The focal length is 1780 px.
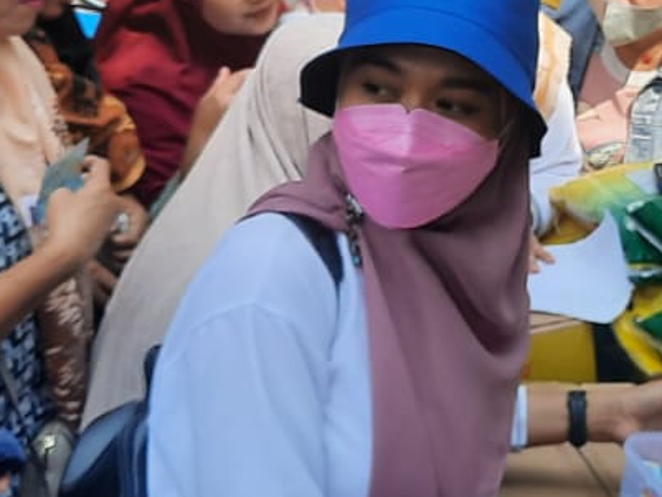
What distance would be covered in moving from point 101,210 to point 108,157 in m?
0.93

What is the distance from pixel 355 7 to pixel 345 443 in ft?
1.58

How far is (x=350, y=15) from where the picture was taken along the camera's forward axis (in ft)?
6.58

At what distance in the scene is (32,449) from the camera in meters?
2.70

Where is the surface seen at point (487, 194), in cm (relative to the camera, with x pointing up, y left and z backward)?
(6, -18, -201)

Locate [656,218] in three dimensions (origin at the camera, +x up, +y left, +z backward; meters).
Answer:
(0.05, -0.53, -2.88)

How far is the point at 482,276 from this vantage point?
6.51 feet

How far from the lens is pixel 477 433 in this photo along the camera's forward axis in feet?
6.48

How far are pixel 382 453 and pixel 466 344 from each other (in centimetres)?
16

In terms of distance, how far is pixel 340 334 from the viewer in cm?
190

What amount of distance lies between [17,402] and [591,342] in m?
0.86

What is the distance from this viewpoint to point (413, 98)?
77.0 inches

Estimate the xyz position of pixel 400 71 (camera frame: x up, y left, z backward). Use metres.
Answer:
(0.19, -0.08, -1.97)

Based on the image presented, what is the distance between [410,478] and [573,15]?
2211 mm

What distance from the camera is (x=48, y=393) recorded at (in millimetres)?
2819

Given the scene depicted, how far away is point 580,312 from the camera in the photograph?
2643 millimetres

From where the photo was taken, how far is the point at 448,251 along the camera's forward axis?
196cm

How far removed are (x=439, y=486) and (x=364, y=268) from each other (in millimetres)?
248
